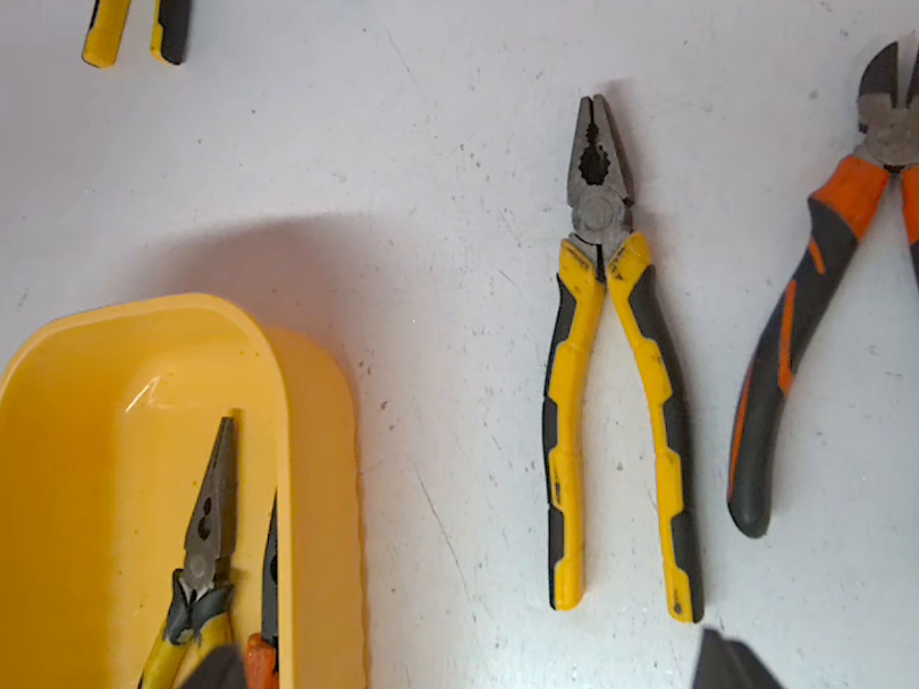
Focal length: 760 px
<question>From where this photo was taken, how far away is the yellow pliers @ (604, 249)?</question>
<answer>28.2 centimeters.</answer>
